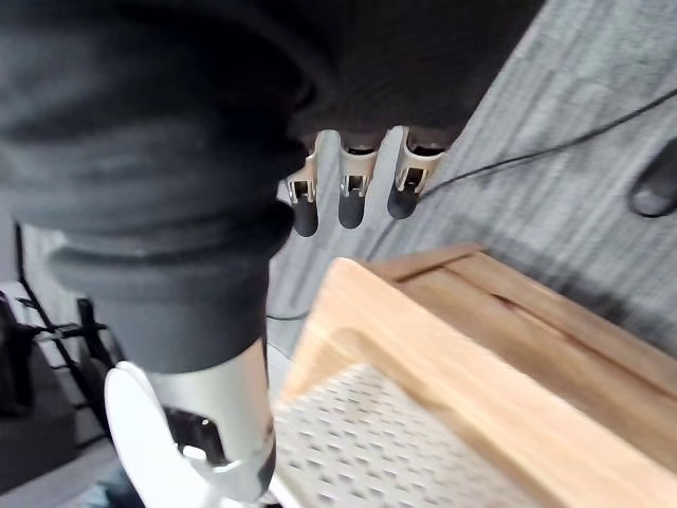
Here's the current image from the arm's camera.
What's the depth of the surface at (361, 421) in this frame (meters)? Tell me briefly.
The depth of the surface at (361, 421) is 0.222 m.
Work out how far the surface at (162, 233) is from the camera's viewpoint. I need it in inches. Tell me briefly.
The distance between the lens and the surface at (162, 233) is 1.8 in.
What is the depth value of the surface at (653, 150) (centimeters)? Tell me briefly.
The surface at (653, 150) sits 42.2 cm from the camera.
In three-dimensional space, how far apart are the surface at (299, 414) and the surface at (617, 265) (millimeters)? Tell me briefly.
Measured point to point, the surface at (299, 414) and the surface at (617, 265) are 516 mm apart.
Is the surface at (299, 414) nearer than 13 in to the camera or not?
Yes
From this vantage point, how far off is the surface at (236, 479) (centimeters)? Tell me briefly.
Relative to the camera, the surface at (236, 479) sits at a depth of 7.6 cm.
